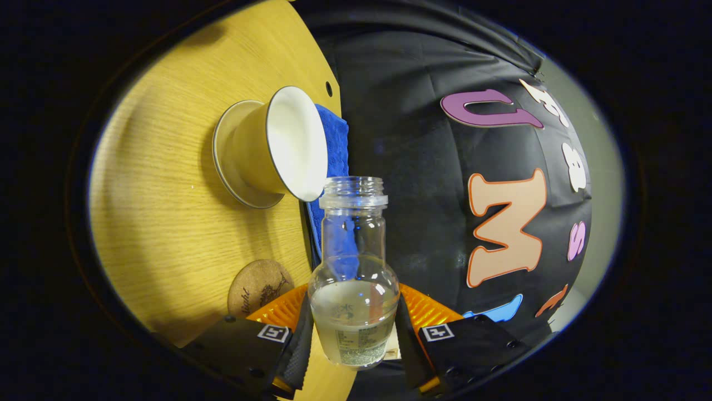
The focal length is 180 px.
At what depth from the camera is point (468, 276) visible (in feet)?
1.403

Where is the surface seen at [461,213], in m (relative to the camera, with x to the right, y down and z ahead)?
(0.298, 0.026, 0.443)

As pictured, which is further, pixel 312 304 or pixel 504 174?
pixel 504 174

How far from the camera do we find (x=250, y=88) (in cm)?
13.6

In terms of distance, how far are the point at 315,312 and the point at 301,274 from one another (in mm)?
147

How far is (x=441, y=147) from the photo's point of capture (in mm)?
451

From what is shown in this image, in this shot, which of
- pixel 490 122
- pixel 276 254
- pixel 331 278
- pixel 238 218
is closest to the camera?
pixel 331 278

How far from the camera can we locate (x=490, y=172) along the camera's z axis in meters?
0.412

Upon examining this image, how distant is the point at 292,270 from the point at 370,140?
0.450 m

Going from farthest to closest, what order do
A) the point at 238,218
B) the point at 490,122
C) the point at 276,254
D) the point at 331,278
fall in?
the point at 490,122, the point at 276,254, the point at 238,218, the point at 331,278

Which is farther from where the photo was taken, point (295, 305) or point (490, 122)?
point (490, 122)

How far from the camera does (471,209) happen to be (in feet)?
1.417

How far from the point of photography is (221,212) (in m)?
0.114

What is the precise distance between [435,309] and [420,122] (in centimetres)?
52.2

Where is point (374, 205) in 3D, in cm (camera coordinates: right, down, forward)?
(0.9, 0.1, 9.1)

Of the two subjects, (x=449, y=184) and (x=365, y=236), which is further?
(x=449, y=184)

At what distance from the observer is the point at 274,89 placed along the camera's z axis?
180mm

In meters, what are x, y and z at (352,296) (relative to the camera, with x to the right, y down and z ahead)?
(-0.002, 0.056, 0.085)

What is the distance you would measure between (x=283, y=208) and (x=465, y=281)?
55.2 centimetres

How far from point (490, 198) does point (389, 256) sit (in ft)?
1.190

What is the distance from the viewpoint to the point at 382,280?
0.305 ft

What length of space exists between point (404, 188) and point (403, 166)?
0.234 feet

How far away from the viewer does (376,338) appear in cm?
8.5
